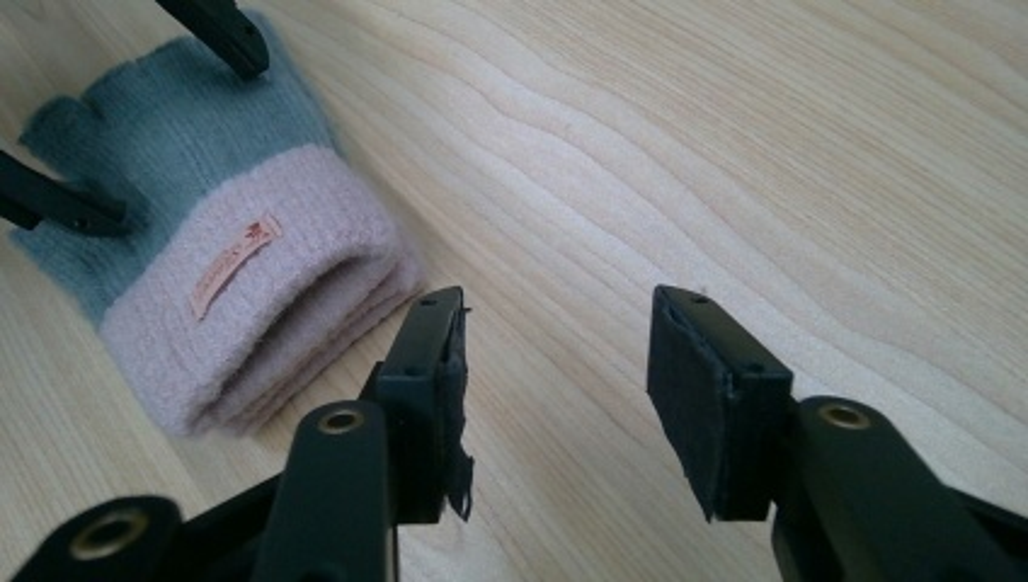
Operator: how wide would u say the pink cuff near column 216, row 369 is
Robot: 0.080m.
Operator: What's the z-distance of the small pink label near column 263, row 231 from the camera?
Robot: 0.142m.
Operator: What's the straight distance from the pink cuff near column 216, row 369 over to the small pink label near column 263, row 231?
Robot: 0.038m.
